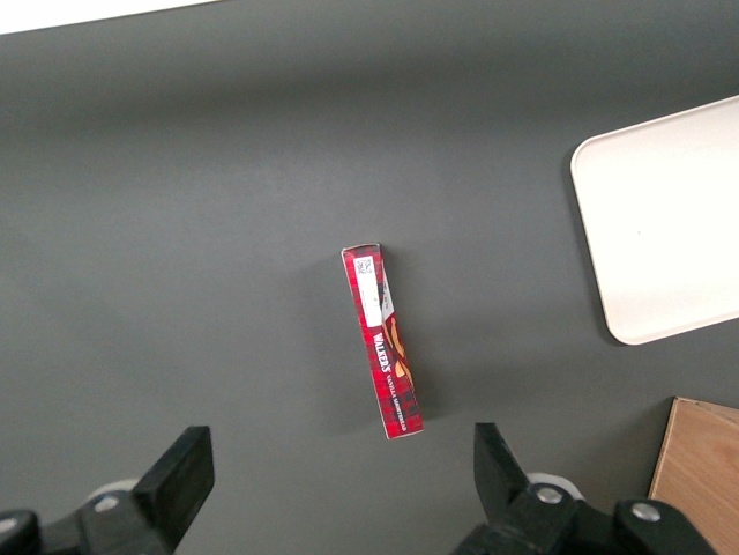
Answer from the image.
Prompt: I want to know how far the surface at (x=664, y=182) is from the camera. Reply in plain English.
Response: The surface at (x=664, y=182) appears at a camera distance of 55.2 centimetres.

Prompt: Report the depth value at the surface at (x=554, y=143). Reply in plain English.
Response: Along the camera's viewing axis, the surface at (x=554, y=143) is 55.2 centimetres out.

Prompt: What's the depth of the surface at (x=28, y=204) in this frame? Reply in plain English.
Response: The camera is separated from the surface at (x=28, y=204) by 56.7 centimetres.

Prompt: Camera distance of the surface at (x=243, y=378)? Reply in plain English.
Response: Along the camera's viewing axis, the surface at (x=243, y=378) is 58.5 centimetres out.

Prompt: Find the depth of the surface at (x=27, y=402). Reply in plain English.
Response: Relative to the camera, the surface at (x=27, y=402) sits at a depth of 59.2 centimetres.

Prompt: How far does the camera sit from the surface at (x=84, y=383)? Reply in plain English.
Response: Looking through the camera, the surface at (x=84, y=383) is about 58.8 centimetres away.

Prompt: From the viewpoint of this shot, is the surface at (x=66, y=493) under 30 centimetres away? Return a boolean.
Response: False

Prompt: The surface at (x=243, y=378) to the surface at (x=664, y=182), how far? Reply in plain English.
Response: A straight line from the surface at (x=243, y=378) to the surface at (x=664, y=182) would be 58.9 centimetres long.

